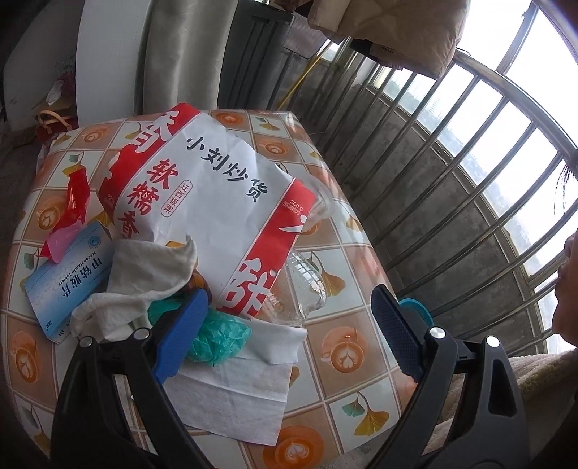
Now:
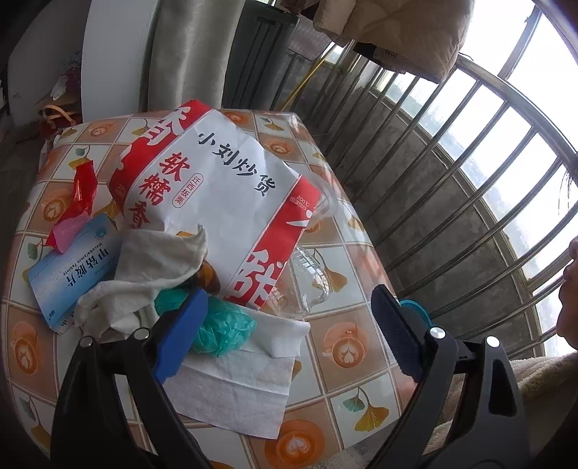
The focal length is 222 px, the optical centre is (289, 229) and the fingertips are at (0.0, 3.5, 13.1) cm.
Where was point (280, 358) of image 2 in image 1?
[276, 364]
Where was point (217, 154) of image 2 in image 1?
[206, 160]
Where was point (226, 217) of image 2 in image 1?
[216, 225]
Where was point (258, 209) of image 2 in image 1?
[249, 215]
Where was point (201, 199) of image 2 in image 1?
[190, 207]
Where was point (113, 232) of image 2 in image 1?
[106, 240]
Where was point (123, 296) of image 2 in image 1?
[115, 308]
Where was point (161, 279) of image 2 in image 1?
[152, 291]
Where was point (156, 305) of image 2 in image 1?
[149, 316]
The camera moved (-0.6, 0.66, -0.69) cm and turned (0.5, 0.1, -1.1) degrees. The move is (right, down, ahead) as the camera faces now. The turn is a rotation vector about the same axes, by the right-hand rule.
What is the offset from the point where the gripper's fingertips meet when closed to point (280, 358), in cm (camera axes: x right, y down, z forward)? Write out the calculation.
Same point in image 1: (276, 364)
Lens distortion: too large to triangulate
Estimated depth ≈ 20.6 cm
Right of the camera ≈ -1.0 cm
Down from the camera ≈ 13.6 cm
Offset = (right, down, depth) − fingertips = (-1.0, 13.6, 20.6) − (0.0, 3.5, 13.1) = (-1.0, 10.1, 7.5) cm
Between the fingers? no
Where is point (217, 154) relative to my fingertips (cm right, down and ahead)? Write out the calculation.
Same point in image 1: (206, 160)
Lens distortion: too large to triangulate
Estimated depth ≈ 17.3 cm
Right of the camera ≈ -6.1 cm
Down from the camera ≈ -6.3 cm
Offset = (right, down, depth) − fingertips = (-6.1, -6.3, 17.3) − (0.0, 3.5, 13.1) = (-6.1, -9.8, 4.2) cm
Between the fingers? no
